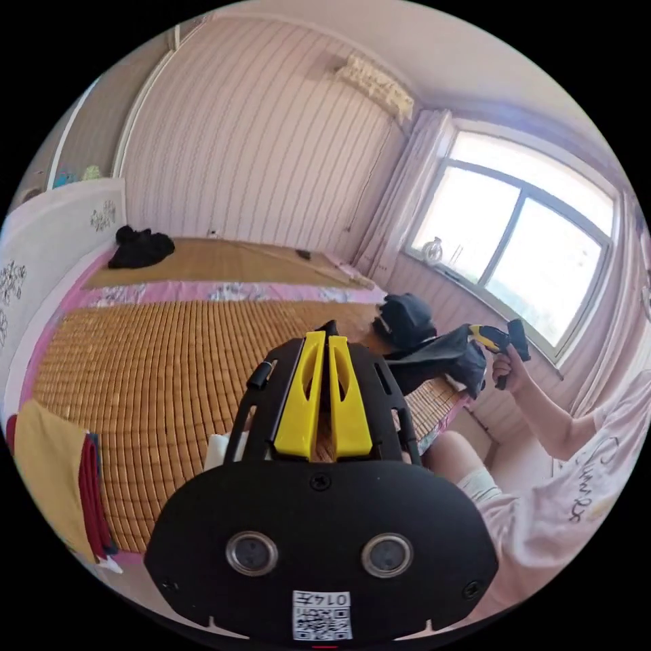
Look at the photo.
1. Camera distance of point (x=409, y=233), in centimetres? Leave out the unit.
193.9
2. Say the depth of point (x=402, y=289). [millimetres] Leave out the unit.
2013
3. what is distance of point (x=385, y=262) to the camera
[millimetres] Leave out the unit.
2067
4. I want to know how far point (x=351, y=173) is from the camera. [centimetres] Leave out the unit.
158.0
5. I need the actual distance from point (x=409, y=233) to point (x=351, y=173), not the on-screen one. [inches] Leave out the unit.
36.9
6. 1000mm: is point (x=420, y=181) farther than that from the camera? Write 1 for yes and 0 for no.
1
